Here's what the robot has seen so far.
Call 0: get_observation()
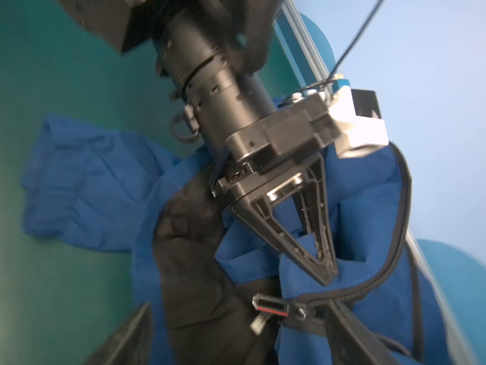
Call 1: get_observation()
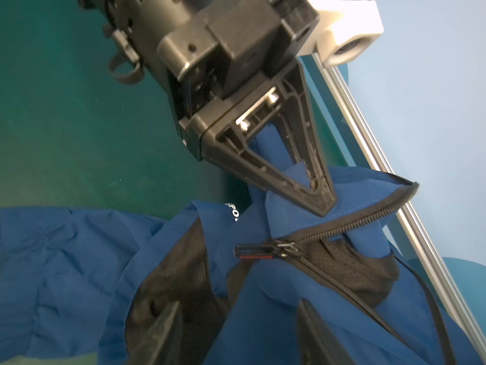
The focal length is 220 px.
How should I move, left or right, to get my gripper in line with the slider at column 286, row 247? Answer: Right, I think.
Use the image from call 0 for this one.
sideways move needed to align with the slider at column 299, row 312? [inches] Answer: About 1.7 in to the right.
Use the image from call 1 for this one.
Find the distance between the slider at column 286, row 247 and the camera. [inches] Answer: I'd say 5.3 in.
